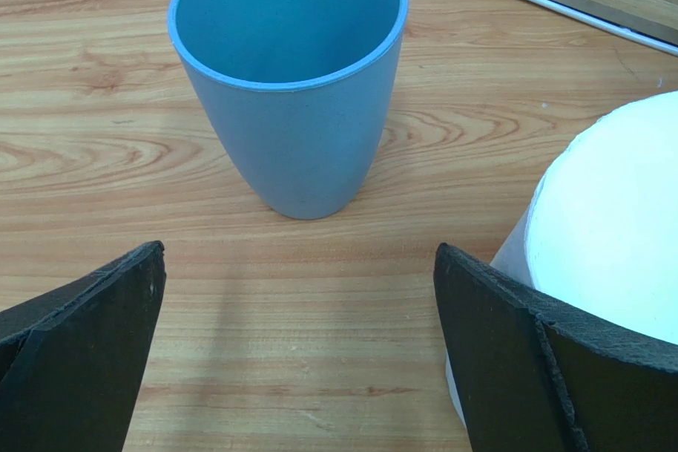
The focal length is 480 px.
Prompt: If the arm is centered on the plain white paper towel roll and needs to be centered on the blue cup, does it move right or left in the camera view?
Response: left

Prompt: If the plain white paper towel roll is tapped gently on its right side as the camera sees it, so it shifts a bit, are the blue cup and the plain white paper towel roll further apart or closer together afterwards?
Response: closer together

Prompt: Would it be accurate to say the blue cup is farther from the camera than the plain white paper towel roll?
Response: yes

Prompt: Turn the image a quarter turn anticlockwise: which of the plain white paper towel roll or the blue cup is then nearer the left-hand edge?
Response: the blue cup

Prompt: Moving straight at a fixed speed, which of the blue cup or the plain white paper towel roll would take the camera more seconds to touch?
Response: the blue cup

